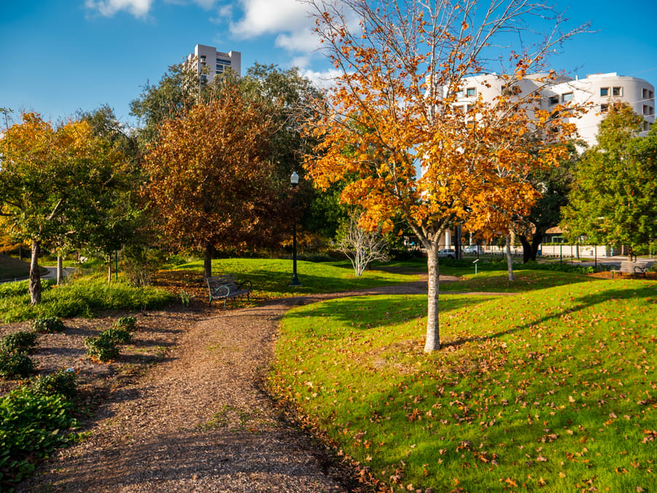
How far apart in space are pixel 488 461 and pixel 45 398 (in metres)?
5.92

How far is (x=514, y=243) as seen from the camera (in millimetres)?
43125

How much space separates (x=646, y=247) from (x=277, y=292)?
1700cm

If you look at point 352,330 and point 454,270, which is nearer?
point 352,330

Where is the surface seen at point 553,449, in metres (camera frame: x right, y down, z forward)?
(2.62, 2.36, 4.62)

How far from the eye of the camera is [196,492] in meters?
3.88

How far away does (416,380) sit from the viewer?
6.57 meters

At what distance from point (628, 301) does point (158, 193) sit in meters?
15.7

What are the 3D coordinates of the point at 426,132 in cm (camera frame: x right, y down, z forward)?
(174, -201, 704)

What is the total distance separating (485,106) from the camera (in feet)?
25.1

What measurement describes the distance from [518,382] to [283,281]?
14.9 metres

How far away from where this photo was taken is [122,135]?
34.5m

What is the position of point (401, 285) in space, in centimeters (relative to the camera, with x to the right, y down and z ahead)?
(383, 206, 2081)

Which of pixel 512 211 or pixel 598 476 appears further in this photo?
pixel 512 211

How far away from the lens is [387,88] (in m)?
7.64

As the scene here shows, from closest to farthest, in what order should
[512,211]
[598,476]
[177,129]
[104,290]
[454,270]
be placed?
[598,476]
[512,211]
[104,290]
[177,129]
[454,270]

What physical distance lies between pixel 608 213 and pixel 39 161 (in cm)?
2263

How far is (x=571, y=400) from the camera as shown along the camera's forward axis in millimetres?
5547

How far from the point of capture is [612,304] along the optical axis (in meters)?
8.89

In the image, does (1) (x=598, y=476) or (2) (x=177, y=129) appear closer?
(1) (x=598, y=476)

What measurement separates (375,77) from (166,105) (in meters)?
29.1

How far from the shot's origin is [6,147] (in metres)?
11.3

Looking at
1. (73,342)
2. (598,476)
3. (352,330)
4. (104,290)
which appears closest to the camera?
(598,476)
